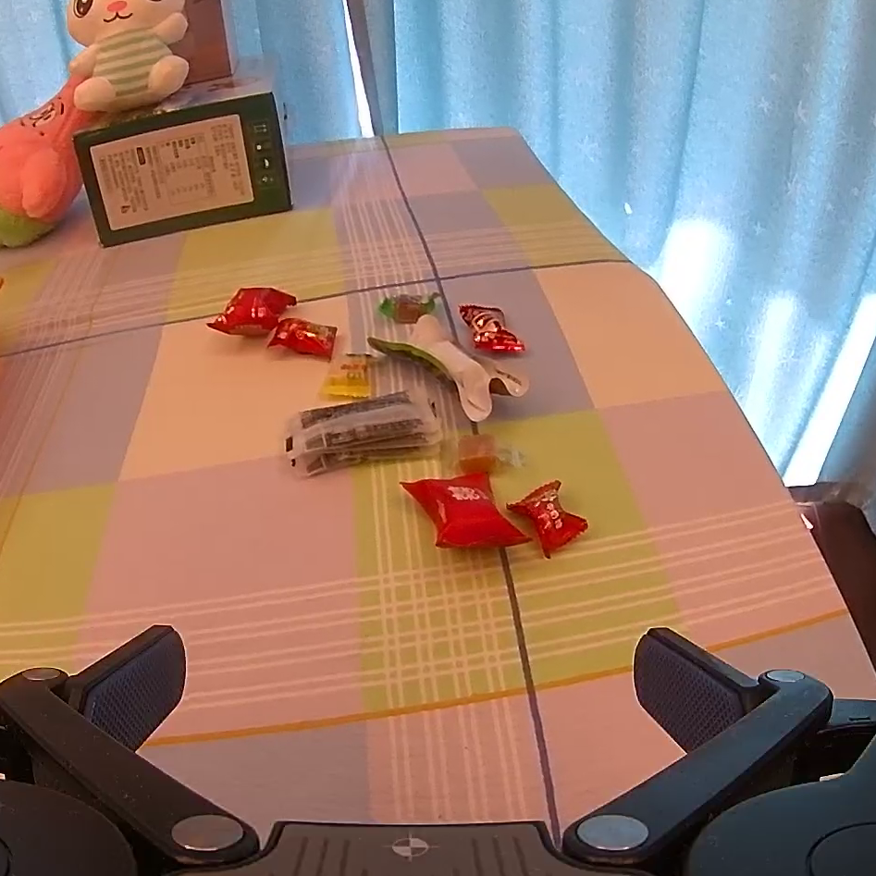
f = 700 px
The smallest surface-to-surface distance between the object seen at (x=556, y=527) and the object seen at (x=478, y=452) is 34 mm.
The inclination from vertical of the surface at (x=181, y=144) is 4°.
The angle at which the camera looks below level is 43°.
